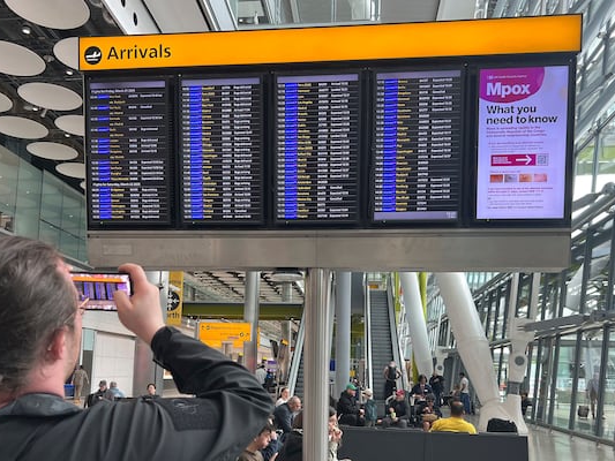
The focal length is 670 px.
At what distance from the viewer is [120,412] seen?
1017mm

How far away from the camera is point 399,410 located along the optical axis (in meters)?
14.7

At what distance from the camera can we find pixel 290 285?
50.6 m

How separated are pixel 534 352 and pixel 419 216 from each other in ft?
69.3

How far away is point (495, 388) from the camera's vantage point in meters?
15.3

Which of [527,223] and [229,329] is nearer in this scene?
[527,223]

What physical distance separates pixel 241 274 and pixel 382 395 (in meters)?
22.0

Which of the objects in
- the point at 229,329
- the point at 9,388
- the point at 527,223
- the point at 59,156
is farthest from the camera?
the point at 59,156

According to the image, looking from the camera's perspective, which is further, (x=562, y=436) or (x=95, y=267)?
(x=562, y=436)

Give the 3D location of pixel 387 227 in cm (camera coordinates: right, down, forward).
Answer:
(51, -2, 431)

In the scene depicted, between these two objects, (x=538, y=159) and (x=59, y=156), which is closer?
(x=538, y=159)

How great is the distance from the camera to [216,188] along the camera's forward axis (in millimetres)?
4525

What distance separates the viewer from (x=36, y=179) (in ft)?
74.1

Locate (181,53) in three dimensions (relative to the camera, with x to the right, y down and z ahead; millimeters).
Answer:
(-855, -1204, 4587)

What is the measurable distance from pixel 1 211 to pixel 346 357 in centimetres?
1096

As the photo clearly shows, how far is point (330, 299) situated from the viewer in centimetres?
455

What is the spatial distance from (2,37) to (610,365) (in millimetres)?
15163

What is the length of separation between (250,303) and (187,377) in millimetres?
27215

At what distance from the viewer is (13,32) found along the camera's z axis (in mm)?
12644

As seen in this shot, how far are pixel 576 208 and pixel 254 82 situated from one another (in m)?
14.2

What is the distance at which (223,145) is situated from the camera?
4544 millimetres

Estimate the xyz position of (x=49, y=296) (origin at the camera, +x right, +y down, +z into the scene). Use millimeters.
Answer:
(-386, 99, 1011)

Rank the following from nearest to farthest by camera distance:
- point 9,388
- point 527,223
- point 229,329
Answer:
point 9,388
point 527,223
point 229,329
